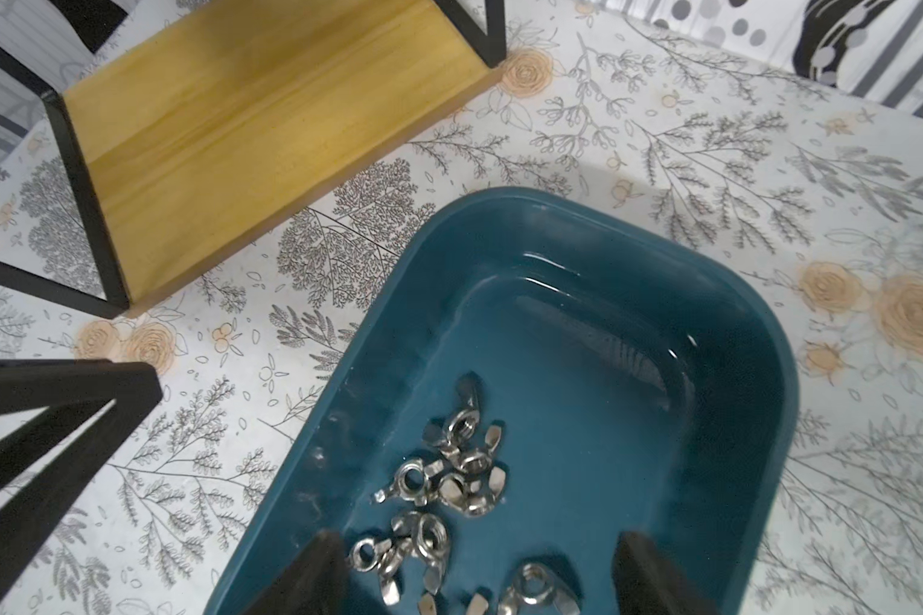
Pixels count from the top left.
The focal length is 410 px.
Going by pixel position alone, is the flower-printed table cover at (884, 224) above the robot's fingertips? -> Yes.
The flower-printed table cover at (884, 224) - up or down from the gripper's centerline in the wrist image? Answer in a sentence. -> Going by the hand-eye camera, the hand must shift toward the flower-printed table cover at (884, 224) up.
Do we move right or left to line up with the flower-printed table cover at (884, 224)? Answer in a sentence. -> In the photo, the flower-printed table cover at (884, 224) is found to the right of the gripper.
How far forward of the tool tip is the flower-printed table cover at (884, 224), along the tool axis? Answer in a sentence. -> Ignoring sideways offset, the flower-printed table cover at (884, 224) is ahead of the fingertips along the tool axis by 16.3 centimetres.
